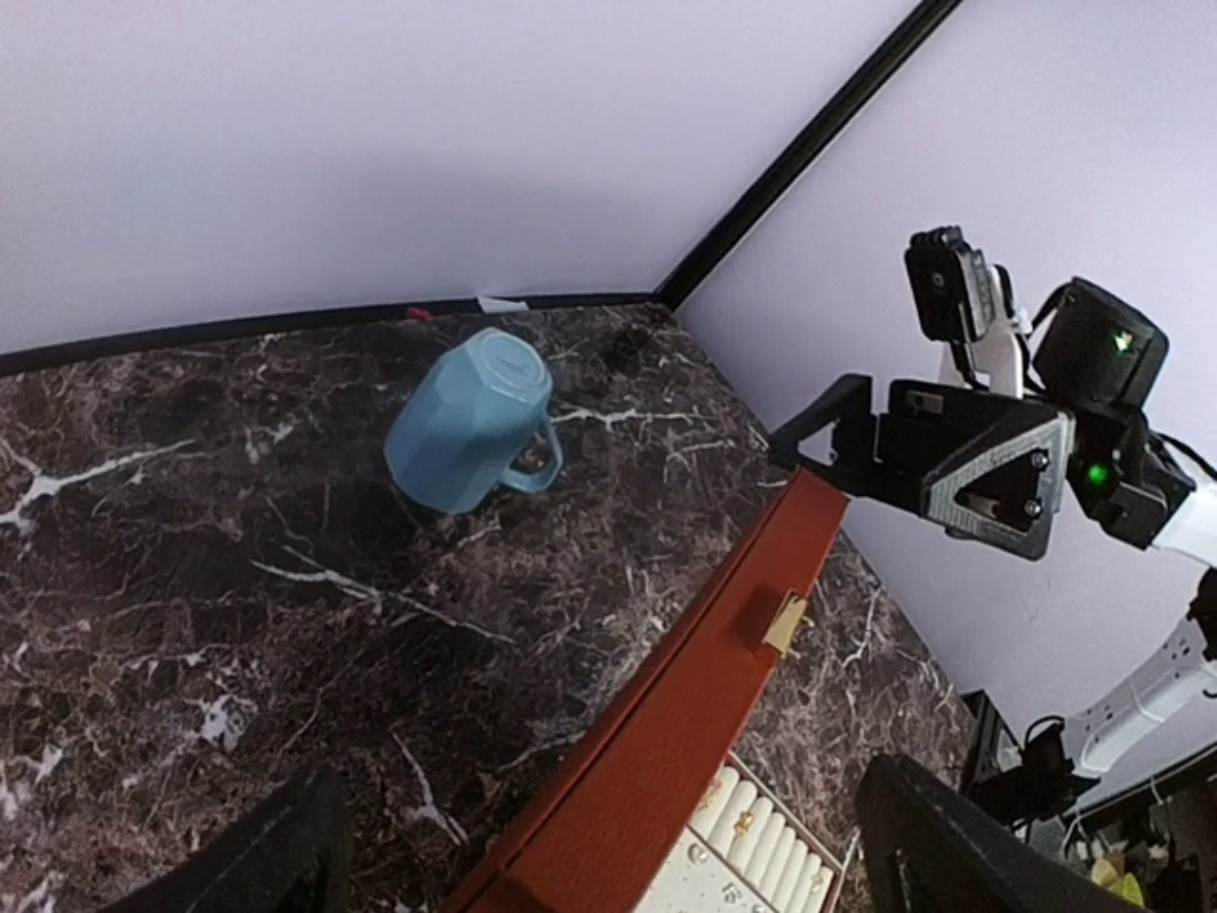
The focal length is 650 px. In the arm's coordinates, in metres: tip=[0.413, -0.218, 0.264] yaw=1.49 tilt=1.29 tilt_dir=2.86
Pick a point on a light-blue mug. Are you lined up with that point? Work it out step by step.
Light-blue mug: pixel (480, 404)
Going straight down, the gripper lands at: (504, 843)
Gap right in the image ≈ 0.017 m (measured parallel to the ground, though from here the point appears left of the landing spot)
Gap up in the image ≈ 0.265 m
Image right, in the arm's axes = (cos(yaw), sin(yaw)) = (cos(1.49), sin(1.49)) = (0.081, 0.997)
Image up, in the arm's axes = (-sin(yaw), cos(yaw)) = (-0.997, 0.081)
Move = gap right × image right + gap up × image up = 0.017 × (0.081, 0.997) + 0.265 × (-0.997, 0.081) = (-0.263, 0.038) m
Target = tip + move = (0.413, -0.218) + (-0.263, 0.038) = (0.150, -0.180) m
Length of the move = √((-0.263)² + 0.038²) = 0.266 m
Lined up (within 0.02 m)? 0.266 ≥ 0.02, so no
